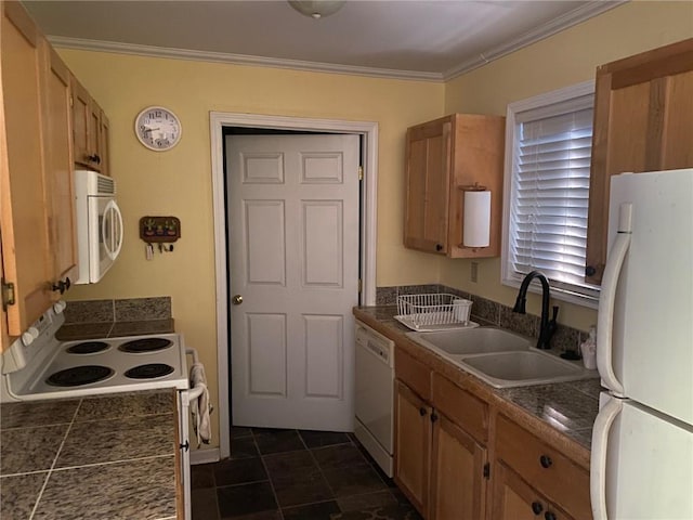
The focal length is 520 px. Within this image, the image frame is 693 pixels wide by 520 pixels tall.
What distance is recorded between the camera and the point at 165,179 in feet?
9.85

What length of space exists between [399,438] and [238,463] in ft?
3.55

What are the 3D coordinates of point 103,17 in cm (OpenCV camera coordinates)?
(-115, -114, 243)

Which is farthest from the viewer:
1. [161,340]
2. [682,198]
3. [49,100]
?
[161,340]

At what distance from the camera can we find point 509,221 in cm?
282

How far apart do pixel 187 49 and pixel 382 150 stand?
1.32 m

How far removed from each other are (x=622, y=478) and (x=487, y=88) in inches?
93.4

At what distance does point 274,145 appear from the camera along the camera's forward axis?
11.3 ft

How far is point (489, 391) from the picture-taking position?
6.34 feet

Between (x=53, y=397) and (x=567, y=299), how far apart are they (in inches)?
85.3

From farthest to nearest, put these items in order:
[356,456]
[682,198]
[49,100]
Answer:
[356,456], [49,100], [682,198]

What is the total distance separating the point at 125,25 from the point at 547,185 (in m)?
2.22

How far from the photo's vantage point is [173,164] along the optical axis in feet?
9.87

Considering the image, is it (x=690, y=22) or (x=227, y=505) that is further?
(x=227, y=505)

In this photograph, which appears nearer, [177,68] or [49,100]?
[49,100]

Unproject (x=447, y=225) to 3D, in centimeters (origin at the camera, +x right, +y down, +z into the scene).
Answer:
(56, -19, 286)

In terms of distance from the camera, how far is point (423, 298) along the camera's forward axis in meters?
3.54

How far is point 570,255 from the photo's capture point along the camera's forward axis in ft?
7.95

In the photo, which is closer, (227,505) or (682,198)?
(682,198)

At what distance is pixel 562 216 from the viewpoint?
247 centimetres

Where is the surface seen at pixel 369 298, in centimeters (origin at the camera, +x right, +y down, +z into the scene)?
(16, 26, 350)

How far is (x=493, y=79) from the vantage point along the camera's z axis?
9.63 feet

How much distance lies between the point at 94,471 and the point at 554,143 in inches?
91.0
